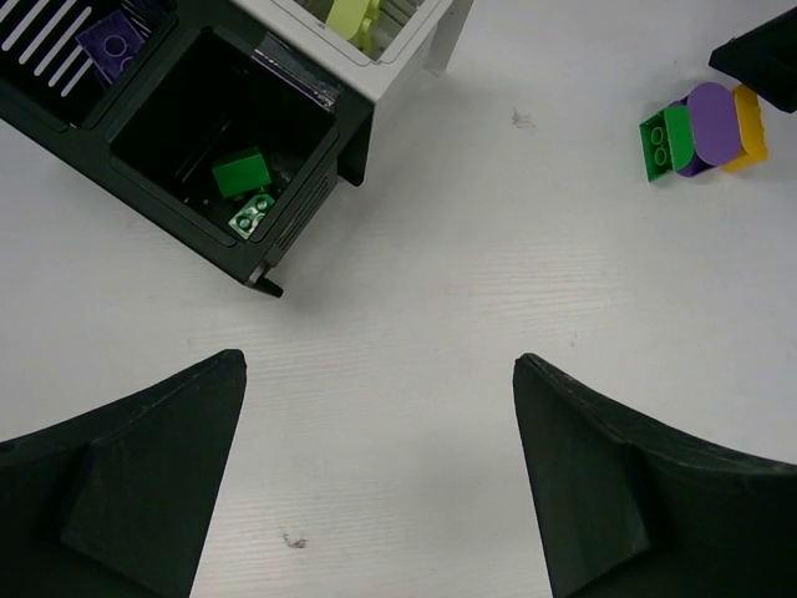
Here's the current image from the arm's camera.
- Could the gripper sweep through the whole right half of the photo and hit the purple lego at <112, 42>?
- no
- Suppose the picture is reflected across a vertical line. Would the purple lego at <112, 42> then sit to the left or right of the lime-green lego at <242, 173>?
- right
